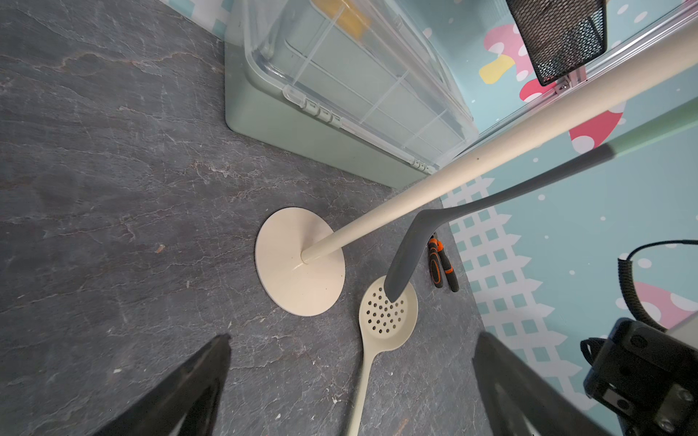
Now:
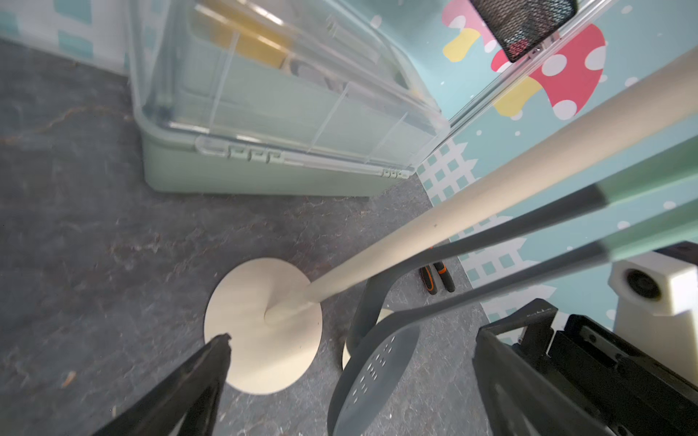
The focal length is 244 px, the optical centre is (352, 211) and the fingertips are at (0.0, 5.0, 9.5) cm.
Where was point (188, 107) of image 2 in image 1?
[285, 60]
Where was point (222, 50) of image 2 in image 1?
[327, 18]
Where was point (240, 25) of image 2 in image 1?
[345, 1]
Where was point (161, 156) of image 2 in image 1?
[250, 96]
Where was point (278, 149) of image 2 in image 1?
[338, 114]
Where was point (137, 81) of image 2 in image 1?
[250, 31]
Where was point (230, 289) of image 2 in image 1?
[277, 224]
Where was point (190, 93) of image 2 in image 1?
[292, 49]
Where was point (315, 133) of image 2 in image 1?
[369, 109]
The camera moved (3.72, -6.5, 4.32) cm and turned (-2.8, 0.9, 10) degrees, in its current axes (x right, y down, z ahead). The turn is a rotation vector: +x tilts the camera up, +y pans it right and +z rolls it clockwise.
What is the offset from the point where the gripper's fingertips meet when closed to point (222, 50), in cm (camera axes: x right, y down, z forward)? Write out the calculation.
Same point in image 1: (327, 18)
Lens distortion: small
With the camera's turn undone = (327, 18) rotated by (2.8, -0.9, -10) degrees = (286, 5)
Parallax in x = 286 - 222 = 64 px
Pixels from centre = 286 - 352 = -66 px
Depth = (focal length * move right - pixels from centre * move ahead) / parallax = (244 * 3.72 - (-66) * 4.32) / 64 = (907.68 - (-285.12)) / 64 = 1192.8 / 64 = 18.6 cm
Right of the camera ~ -9.9 cm
Down from the camera ~ -11.5 cm
Offset = (right, down, depth) - fingertips = (-9.9, -11.5, 18.6) - (0.0, 5.0, 9.5) = (-9.9, -16.5, 9.1) cm
Would closing now pinch that exact spot? no
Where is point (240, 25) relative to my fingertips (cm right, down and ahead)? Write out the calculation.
Same point in image 1: (345, 1)
Lens distortion: small
With the camera's turn undone = (345, 1) rotated by (2.8, -0.9, -10) degrees = (302, -16)
Parallax in x = 302 - 240 = 62 px
Pixels from centre = 302 - 352 = -50 px
Depth = (focal length * move right - pixels from centre * move ahead) / parallax = (244 * 3.72 - (-50) * 4.32) / 62 = (907.68 - (-216)) / 62 = 1123.68 / 62 = 18.1 cm
Right of the camera ~ -8.3 cm
Down from the camera ~ -13.0 cm
Offset = (right, down, depth) - fingertips = (-8.3, -13.0, 18.1) - (0.0, 5.0, 9.5) = (-8.3, -18.0, 8.6) cm
Would closing now pinch that exact spot? no
